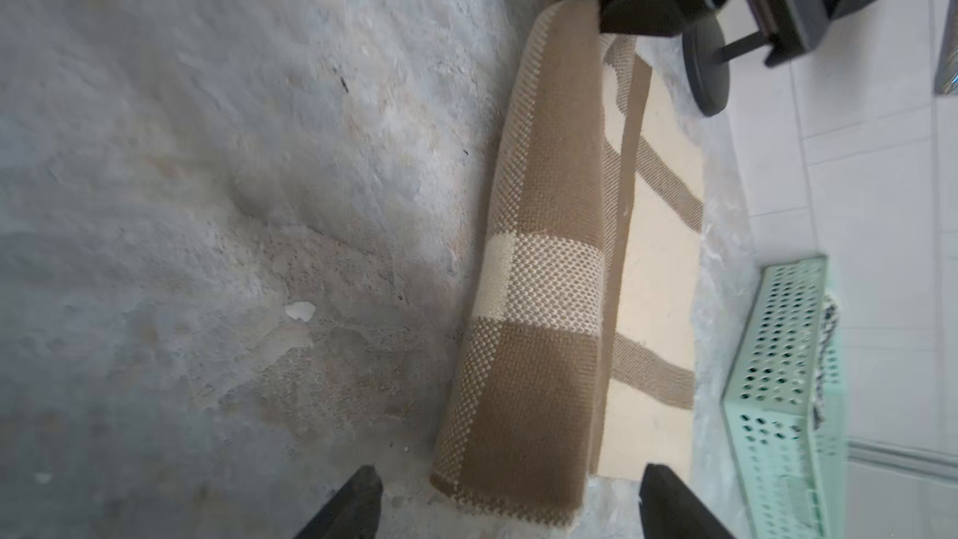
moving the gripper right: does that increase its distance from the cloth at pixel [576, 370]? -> No.
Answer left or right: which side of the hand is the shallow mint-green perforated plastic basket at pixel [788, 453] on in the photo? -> right
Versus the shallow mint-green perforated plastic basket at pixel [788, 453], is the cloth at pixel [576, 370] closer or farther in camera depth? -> closer
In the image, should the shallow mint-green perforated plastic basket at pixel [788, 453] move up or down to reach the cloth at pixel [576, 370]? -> up
